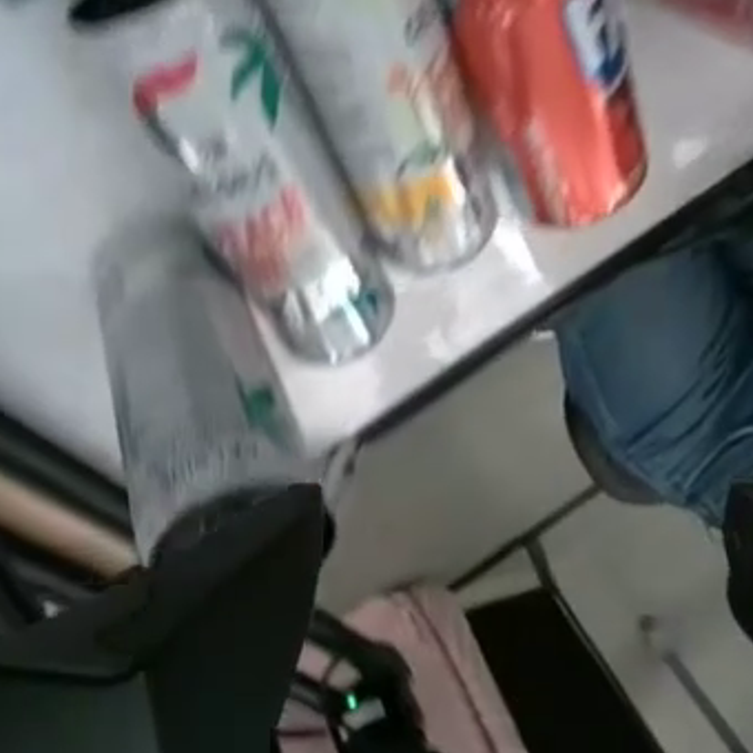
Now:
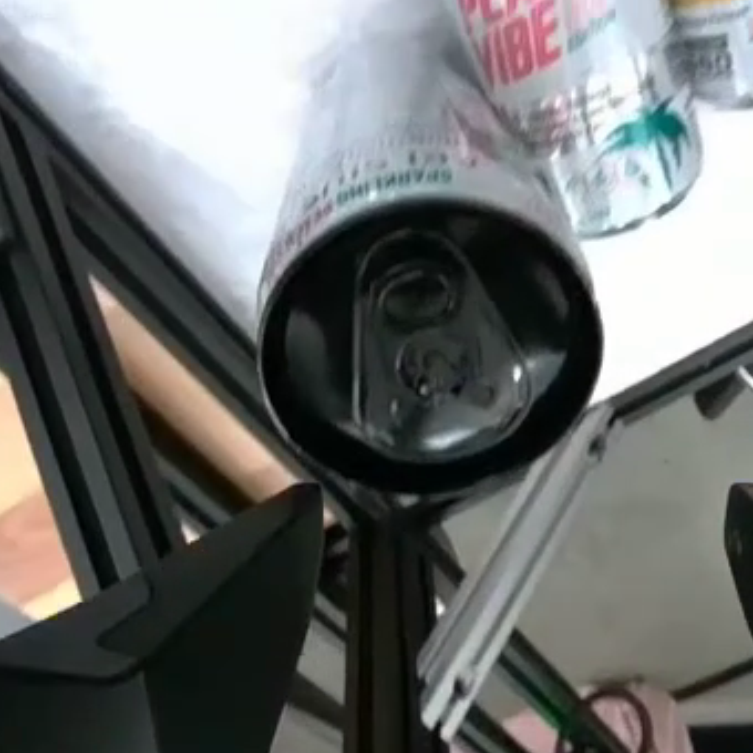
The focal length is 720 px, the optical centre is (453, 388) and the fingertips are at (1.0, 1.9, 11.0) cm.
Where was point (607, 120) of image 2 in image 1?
[324, 302]
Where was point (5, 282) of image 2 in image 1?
out of view
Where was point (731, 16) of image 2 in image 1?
[399, 234]
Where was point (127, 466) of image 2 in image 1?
out of view
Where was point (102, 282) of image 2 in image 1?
out of view
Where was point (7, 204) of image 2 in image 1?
out of view
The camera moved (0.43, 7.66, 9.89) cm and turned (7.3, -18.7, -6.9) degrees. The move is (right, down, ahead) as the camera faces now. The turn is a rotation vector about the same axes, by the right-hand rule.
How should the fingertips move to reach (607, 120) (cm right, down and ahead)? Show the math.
In image 1: (324, 302)
Lens distortion: small
Without the rotation = (324, 302) rotated by (-7.3, 18.7, 6.9) degrees = (567, 394)
Disparity in y = 394 - 120 = 274 px
Pixels from centre = 394 - 388 = 6 px
Depth = (focal length * move down - pixels from centre * move ahead) / disparity = (720 * 7.66 - 6 * 9.89) / 274 = (5515.2 - 59.34) / 274 = 5455.86 / 274 = 19.9 cm
Right of the camera = (x - centre x) * depth / focal length = (607 - 453) * 19.9 / 720 = 4.3 cm
Down from the camera = (y - centre y) * depth / focal length = (120 - 388) * 19.9 / 720 = -7.4 cm
From the fingertips = (right, down, depth) - fingertips = (4.3, -7.4, 19.9) - (1.0, 1.9, 11.0) = (3.3, -9.3, 8.9) cm
Between the fingers? no
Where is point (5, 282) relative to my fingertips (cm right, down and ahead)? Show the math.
In image 1: out of view, so can't triangulate
Estimated depth ~ 19.4 cm
Right of the camera = (x - centre x) * depth / focal length = (5 - 453) * 19.4 / 720 = -12.1 cm
Down from the camera = (y - centre y) * depth / focal length = (282 - 388) * 19.4 / 720 = -2.9 cm
From the fingertips = (right, down, depth) - fingertips = (-12.1, -2.9, 19.4) - (1.0, 1.9, 11.0) = (-13.1, -4.8, 8.4) cm
Between the fingers? no
